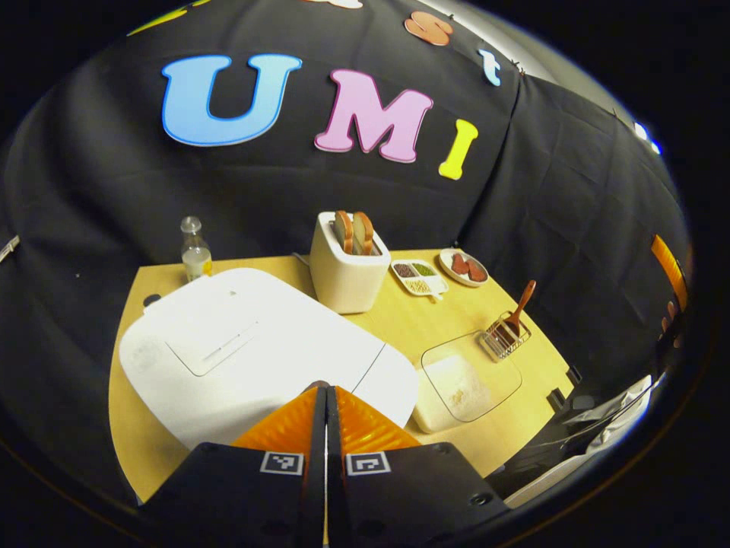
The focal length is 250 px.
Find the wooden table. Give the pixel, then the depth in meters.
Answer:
(411, 323), 0.554 meters

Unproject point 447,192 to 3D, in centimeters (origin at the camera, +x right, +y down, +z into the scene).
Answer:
(29.9, -32.0, 77.9)

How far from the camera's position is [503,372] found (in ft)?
1.69

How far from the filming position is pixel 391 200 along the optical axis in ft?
2.33

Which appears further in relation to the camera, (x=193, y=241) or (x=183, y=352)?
(x=193, y=241)

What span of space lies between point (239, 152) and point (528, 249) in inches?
53.25

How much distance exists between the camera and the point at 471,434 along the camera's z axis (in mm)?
348

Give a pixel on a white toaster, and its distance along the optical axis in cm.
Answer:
(347, 266), 42.8 cm

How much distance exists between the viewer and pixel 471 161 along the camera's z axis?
0.73 meters

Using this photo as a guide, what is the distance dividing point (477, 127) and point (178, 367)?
40.22 inches

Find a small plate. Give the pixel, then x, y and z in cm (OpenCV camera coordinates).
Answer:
(464, 266), at (36.4, -3.0, 83.7)

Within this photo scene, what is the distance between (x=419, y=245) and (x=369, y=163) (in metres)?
0.39

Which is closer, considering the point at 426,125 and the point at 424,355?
the point at 424,355

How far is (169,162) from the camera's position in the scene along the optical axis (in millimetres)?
359

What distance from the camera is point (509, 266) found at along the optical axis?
1.10 m

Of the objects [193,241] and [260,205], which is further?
[260,205]

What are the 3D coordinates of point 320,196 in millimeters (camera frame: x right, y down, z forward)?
(-113, -236, 615)

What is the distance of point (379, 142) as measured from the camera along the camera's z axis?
583 millimetres

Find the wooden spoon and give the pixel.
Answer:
(525, 297)

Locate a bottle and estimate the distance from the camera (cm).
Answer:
(196, 252), 36.0 cm

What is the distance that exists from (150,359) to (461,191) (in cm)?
96.3

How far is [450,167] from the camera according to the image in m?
0.72

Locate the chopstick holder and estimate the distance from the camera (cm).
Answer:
[505, 336], 52.0 cm
